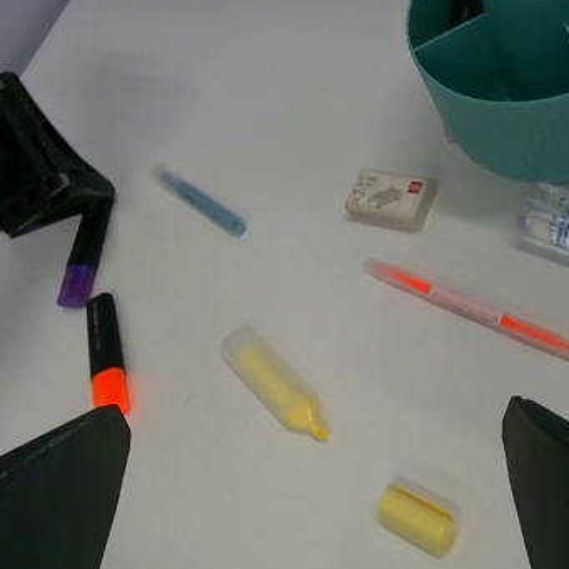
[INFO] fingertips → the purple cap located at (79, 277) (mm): 437
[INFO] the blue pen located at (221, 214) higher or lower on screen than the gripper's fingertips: higher
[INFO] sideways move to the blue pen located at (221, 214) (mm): left 80
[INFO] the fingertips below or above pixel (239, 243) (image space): below
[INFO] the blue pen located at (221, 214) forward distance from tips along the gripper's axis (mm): 306
